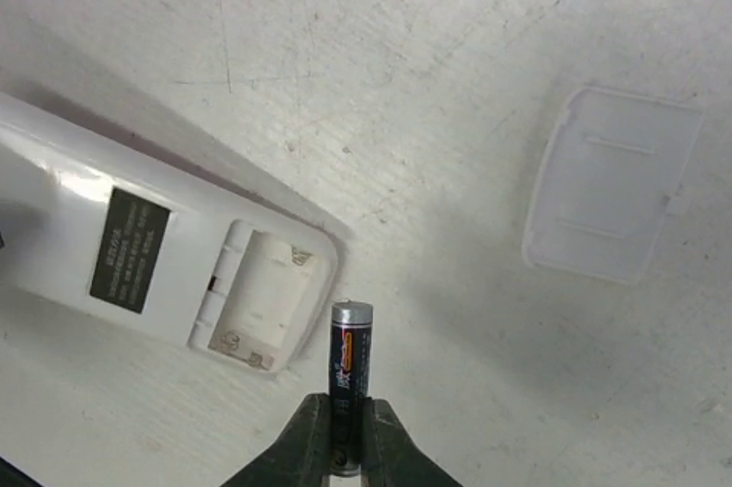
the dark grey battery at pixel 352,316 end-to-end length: 42 mm
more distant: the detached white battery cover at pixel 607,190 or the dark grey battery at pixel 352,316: the detached white battery cover
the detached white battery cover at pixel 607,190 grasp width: 38 mm
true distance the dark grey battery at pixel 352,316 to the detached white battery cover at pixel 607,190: 83 mm
